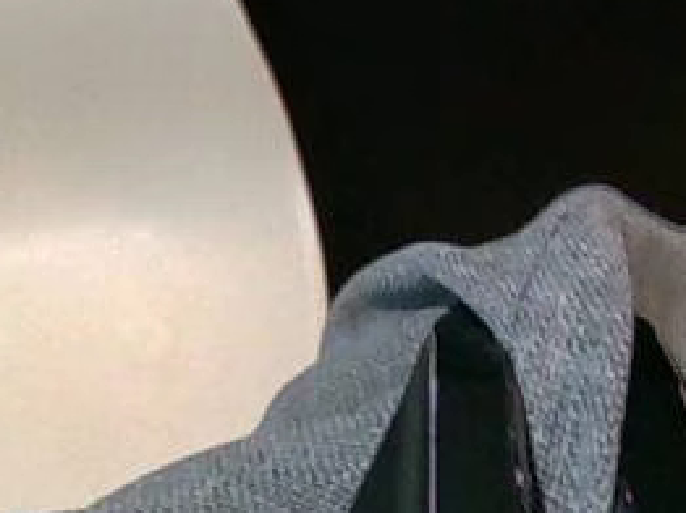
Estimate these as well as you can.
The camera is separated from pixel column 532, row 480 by 79 mm.
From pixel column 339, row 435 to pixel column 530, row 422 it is 31 mm.
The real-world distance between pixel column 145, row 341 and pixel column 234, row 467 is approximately 643 mm.
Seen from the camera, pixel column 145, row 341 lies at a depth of 740 mm.
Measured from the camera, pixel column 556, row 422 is 82 mm away.
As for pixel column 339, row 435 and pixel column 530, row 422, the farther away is pixel column 339, row 435.
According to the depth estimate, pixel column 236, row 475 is 108 mm from the camera.
